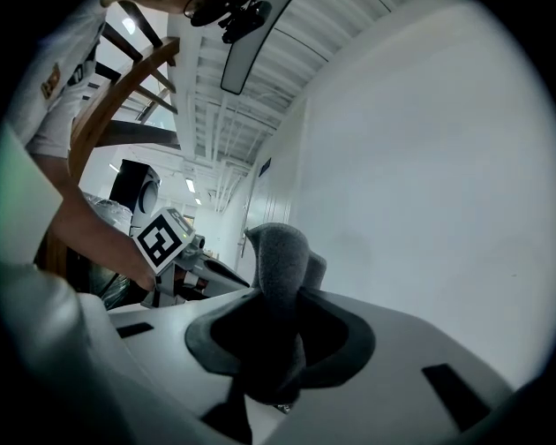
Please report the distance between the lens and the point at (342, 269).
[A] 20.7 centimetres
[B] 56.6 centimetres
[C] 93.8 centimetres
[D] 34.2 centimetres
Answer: D
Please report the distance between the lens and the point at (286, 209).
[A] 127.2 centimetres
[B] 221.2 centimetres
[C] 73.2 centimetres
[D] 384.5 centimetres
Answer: C
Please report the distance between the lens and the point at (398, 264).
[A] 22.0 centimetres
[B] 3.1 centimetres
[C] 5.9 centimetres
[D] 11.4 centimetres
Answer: A
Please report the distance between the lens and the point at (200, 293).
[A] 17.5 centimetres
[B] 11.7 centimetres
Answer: A
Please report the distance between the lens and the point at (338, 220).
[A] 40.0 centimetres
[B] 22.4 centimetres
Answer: A
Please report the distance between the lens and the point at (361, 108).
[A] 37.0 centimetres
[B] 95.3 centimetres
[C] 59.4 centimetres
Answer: A
